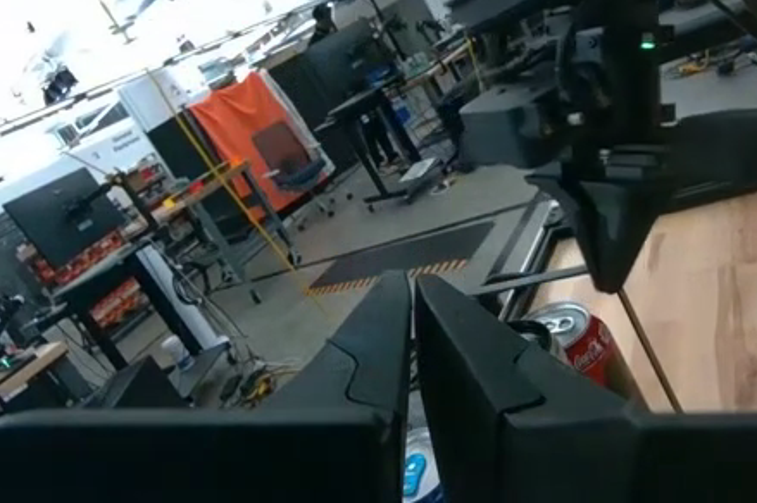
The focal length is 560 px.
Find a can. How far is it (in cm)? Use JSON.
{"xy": [580, 329], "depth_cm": 33.9}
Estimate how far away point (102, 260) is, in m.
3.195
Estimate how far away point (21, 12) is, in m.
4.247
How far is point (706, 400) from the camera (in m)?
0.453
